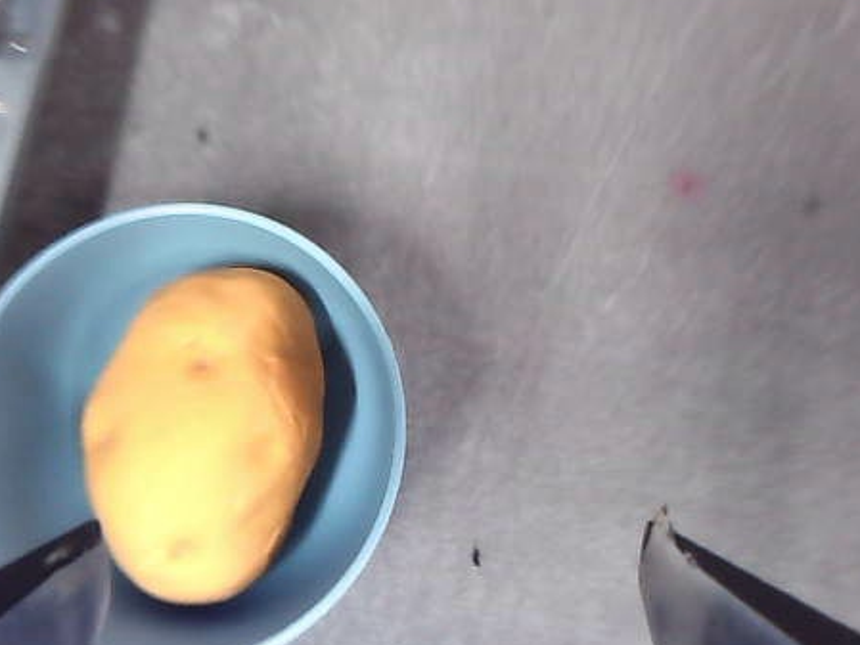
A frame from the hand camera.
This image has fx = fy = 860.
Which direction, left or right, do you sweep the potato to get it closer to the gripper, as the camera sees it? Format: JSON
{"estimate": "right"}

Which direction in the picture, right or left, would the potato travel if it were pushed directly toward the gripper? Format: JSON
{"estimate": "right"}

